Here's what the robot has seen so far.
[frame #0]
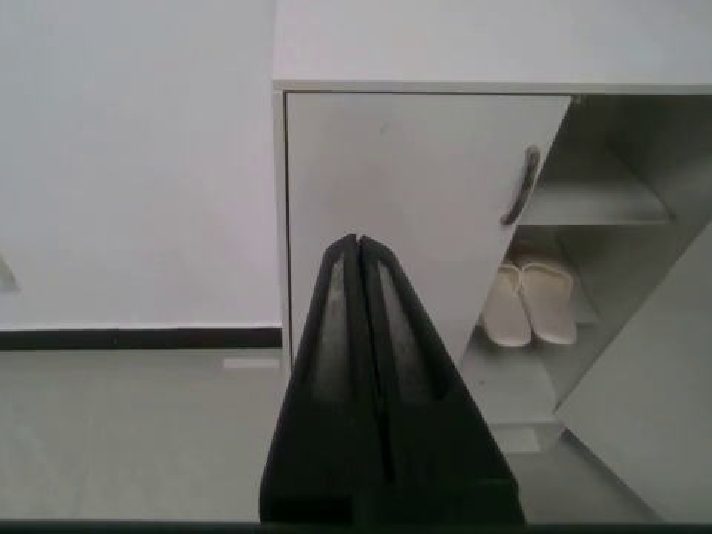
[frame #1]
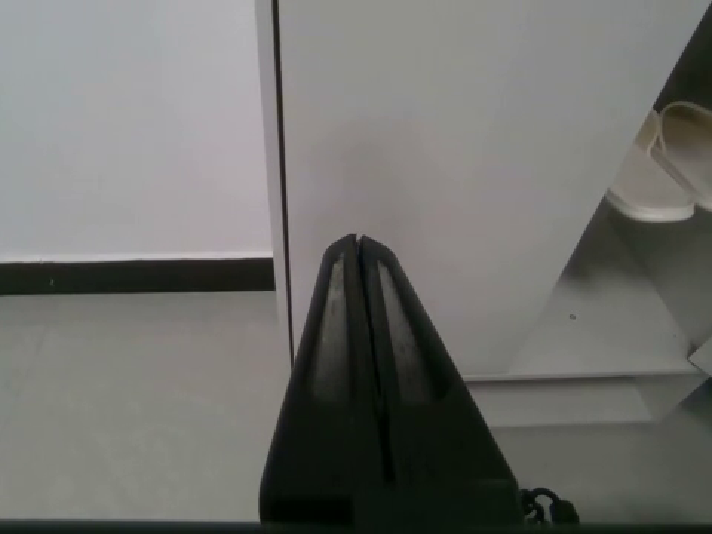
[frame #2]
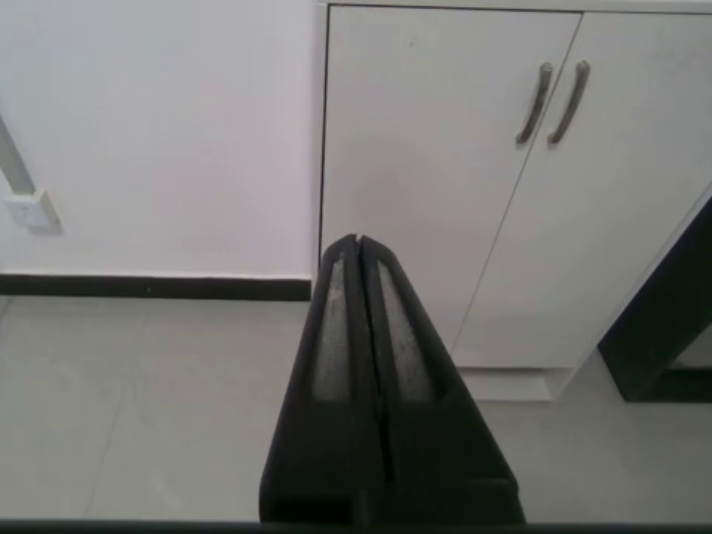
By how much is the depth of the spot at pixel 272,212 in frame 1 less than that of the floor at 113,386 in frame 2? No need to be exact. 73cm
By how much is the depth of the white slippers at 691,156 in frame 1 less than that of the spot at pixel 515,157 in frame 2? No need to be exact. 12cm
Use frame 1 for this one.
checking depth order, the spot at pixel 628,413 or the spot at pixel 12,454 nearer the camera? The spot at pixel 12,454
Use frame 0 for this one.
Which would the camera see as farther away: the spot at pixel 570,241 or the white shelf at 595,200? The spot at pixel 570,241
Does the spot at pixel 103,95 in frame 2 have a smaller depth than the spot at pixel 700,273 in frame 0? No
